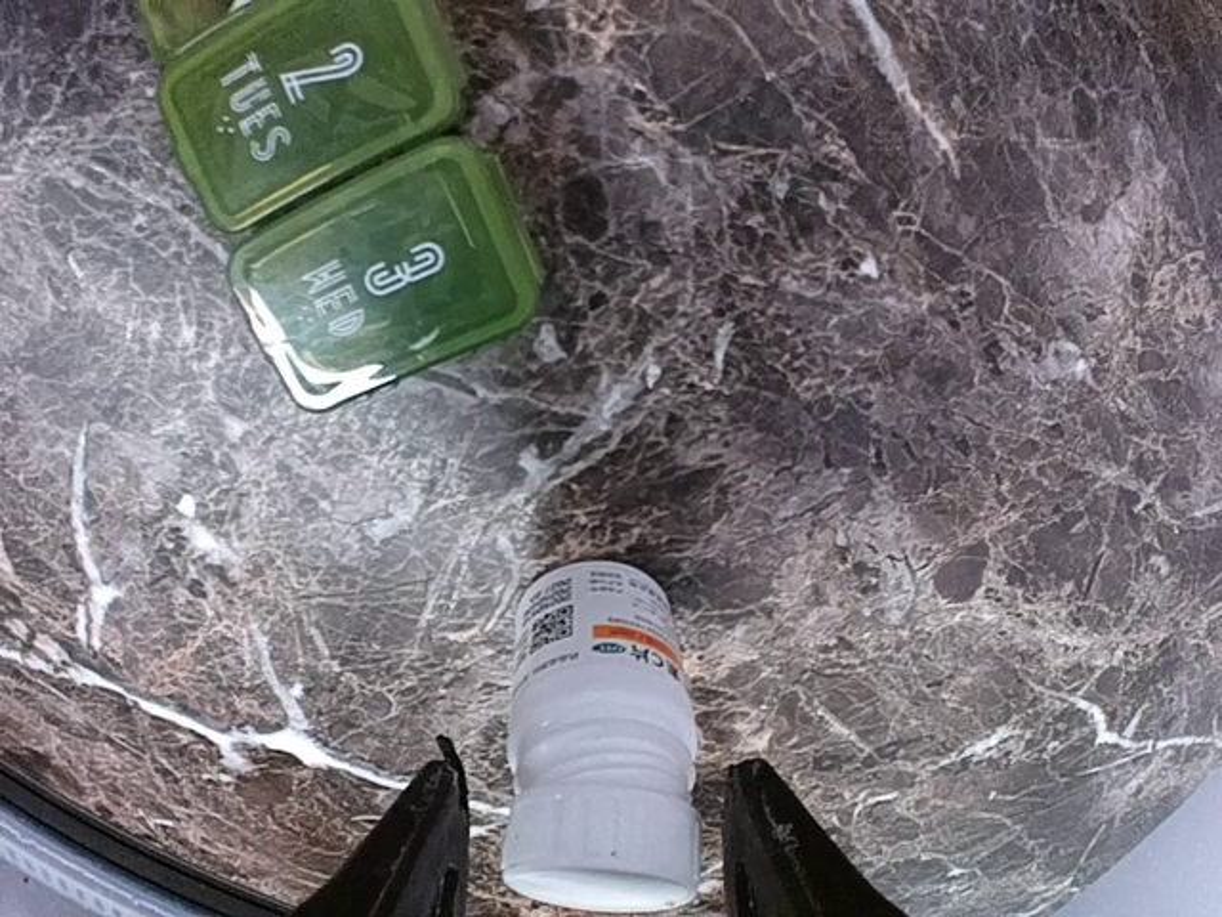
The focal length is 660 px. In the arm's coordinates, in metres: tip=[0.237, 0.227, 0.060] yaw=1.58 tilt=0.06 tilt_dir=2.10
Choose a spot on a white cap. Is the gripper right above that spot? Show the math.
White cap: pixel (587, 849)
Going straight down, the gripper lands at: (595, 791)
Error right in the picture ≈ -0.002 m
Error up in the picture ≈ 0.006 m, after correcting for the viewing angle (in raw pixels, the point is below the landing spot)
Picture right, in the arm's axes = (cos(yaw), sin(yaw)) = (cos(1.58), sin(1.58)) = (-0.009, 1.000)
Picture up, in the arm's axes = (-sin(yaw), cos(yaw)) = (-1.000, -0.009)
Move = error right · picture right + error up · picture up = -0.002 · (-0.009, 1.000) + 0.006 · (-1.000, -0.009) = (-0.006, -0.002) m
Target = tip + move = (0.237, 0.227) + (-0.006, -0.002) = (0.231, 0.225) m
Distance to move = √((-0.006)² + (-0.002)²) = 0.006 m
Lined up (within 0.02 m)? 0.006 < 0.02, so yes
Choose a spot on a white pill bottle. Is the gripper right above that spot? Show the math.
White pill bottle: pixel (604, 740)
Going straight down, the gripper lands at: (595, 791)
Error right in the picture ≈ 0.002 m
Error up in the picture ≈ 0.008 m
Picture right, in the arm's axes = (cos(yaw), sin(yaw)) = (cos(1.58), sin(1.58)) = (-0.009, 1.000)
Picture up, in the arm's axes = (-sin(yaw), cos(yaw)) = (-1.000, -0.009)
Move = error right · picture right + error up · picture up = 0.002 · (-0.009, 1.000) + 0.008 · (-1.000, -0.009) = (-0.008, 0.002) m
Target = tip + move = (0.237, 0.227) + (-0.008, 0.002) = (0.229, 0.229) m
Distance to move = √((-0.008)² + 0.002²) = 0.008 m
Lined up (within 0.02 m)? 0.008 < 0.02, so yes
